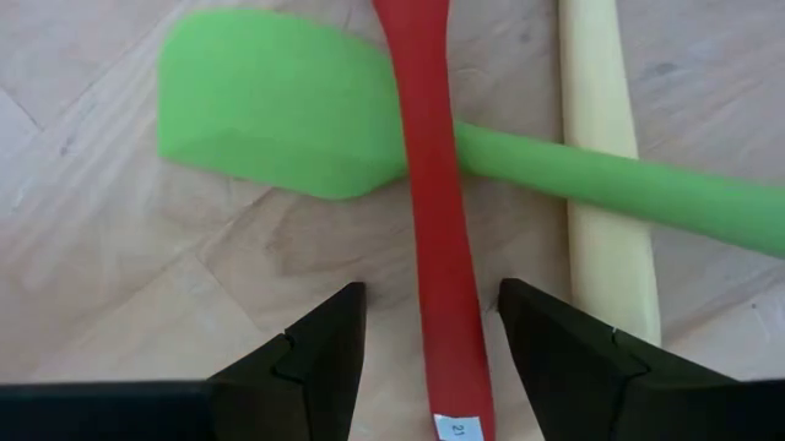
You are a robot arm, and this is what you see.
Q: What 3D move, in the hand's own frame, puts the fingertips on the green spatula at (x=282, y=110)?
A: 0.036 m to the left, 0.049 m up, 0.003 m back
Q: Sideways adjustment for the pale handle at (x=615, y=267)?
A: 0.037 m to the right
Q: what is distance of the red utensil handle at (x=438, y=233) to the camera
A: 0.089 m
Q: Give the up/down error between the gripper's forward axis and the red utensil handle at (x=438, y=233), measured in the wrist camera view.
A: 0.023 m up
